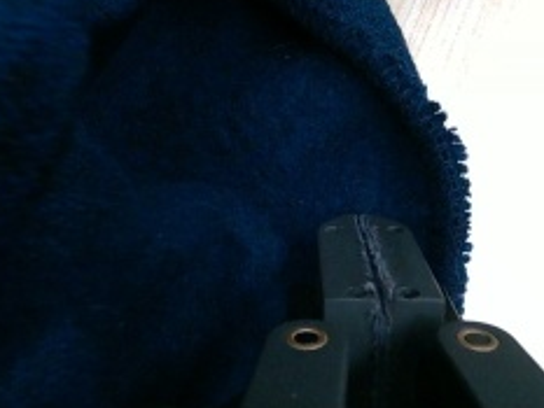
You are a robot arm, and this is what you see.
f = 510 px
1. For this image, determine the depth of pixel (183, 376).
0.094 m
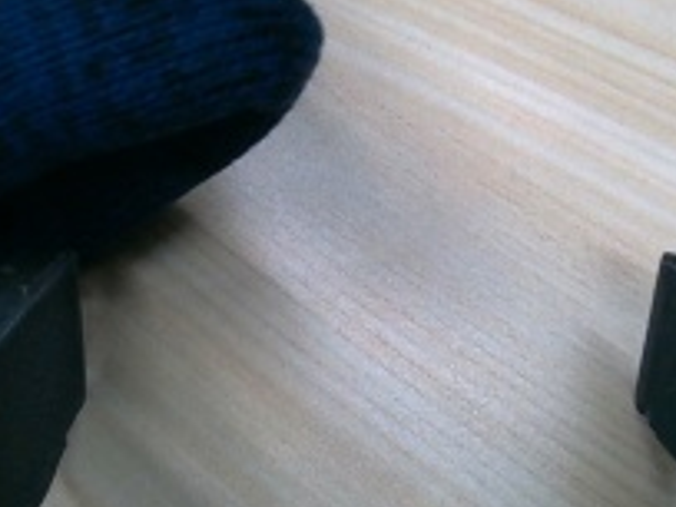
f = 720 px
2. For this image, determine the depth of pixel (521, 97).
0.132 m
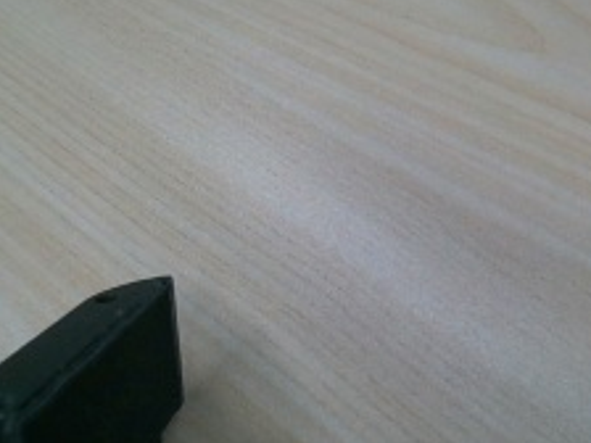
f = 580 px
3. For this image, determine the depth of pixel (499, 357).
0.097 m
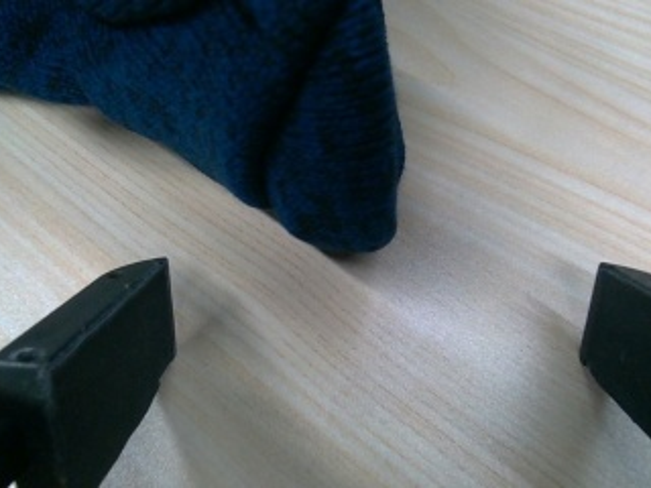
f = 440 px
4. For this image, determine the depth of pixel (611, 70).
0.139 m
